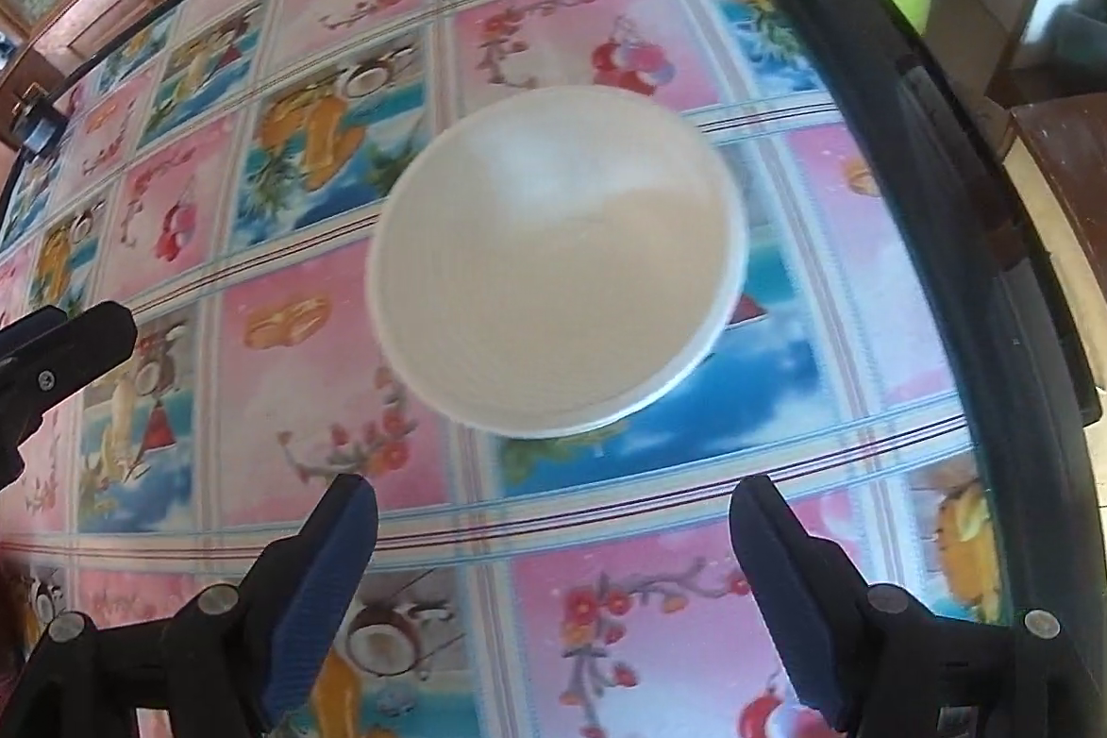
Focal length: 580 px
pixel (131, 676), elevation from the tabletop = 148 mm
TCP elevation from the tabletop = 72 mm
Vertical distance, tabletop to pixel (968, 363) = 0 mm
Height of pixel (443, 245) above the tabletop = 27 mm
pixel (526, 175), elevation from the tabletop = 23 mm
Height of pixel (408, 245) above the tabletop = 38 mm
